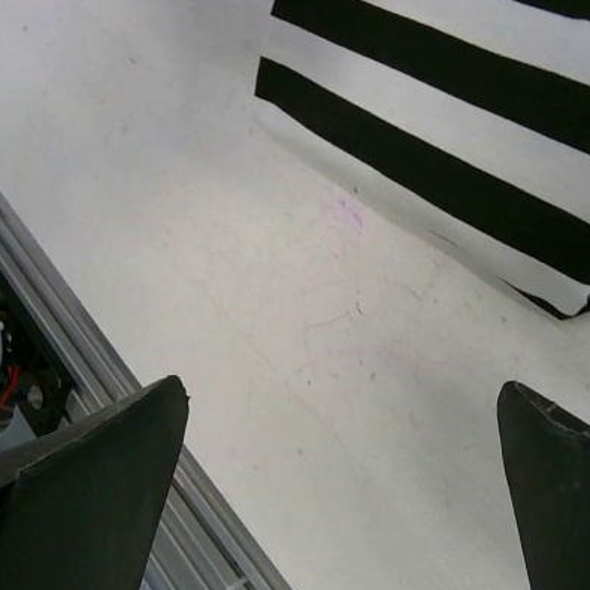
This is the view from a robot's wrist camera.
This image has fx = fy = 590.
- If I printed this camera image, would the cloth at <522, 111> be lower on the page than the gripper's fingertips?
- no
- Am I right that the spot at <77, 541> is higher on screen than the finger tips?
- no
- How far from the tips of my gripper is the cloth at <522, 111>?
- 121 mm
